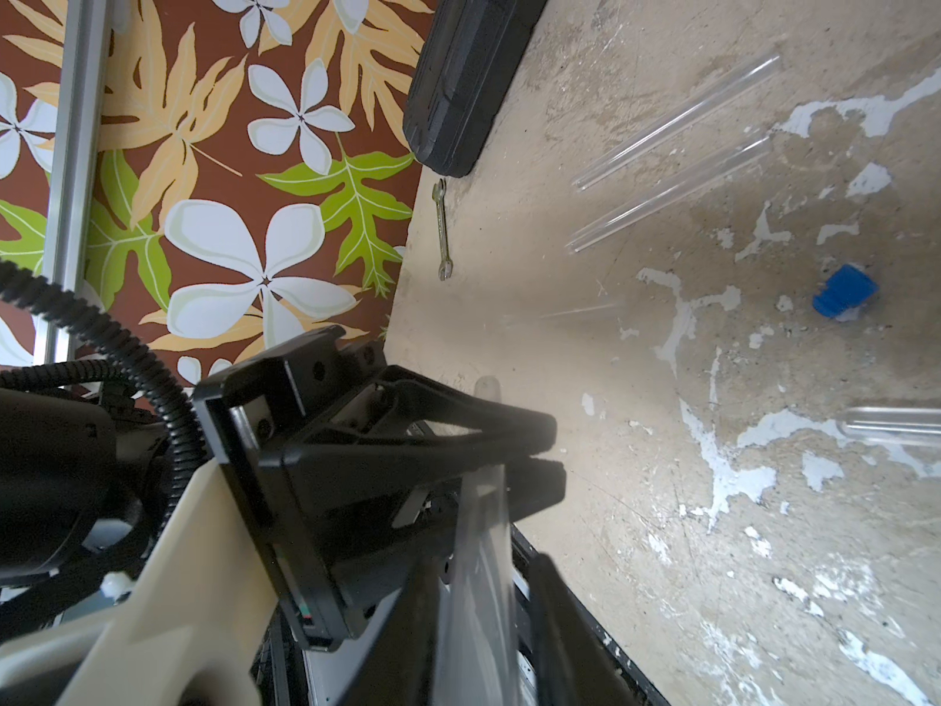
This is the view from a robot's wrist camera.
[request] Estimate the distance from the fingertips to the blue stopper at pixel (848,287).
1) 35.9 cm
2) 19.9 cm
[reply] 2
[request] Which way is the tube at pixel (747,75) from the hand, and how far along each of the hand's axes?
1) 15.7 cm right, then 12.0 cm down, then 21.8 cm forward
2) 15.7 cm left, then 12.0 cm down, then 21.8 cm forward
3) 15.7 cm left, then 12.0 cm up, then 21.8 cm forward
4) 15.7 cm right, then 12.0 cm up, then 21.8 cm forward
[reply] 4
